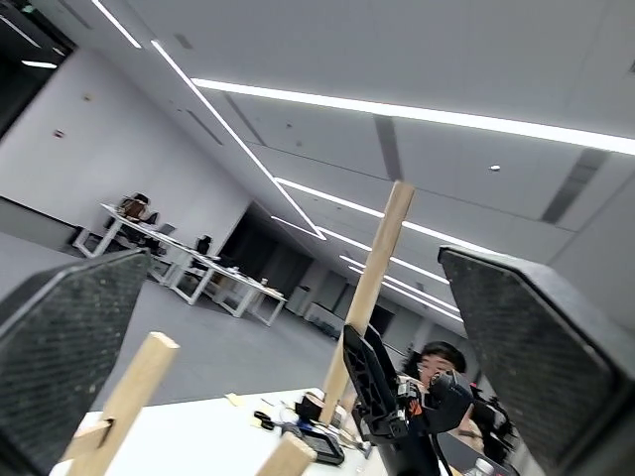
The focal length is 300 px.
the spot at <537, 78> depth estimate - 1.718 meters
sensor-to-spot at <30, 349> distance - 0.062 meters
the spot at <544, 433> observed depth - 0.068 meters
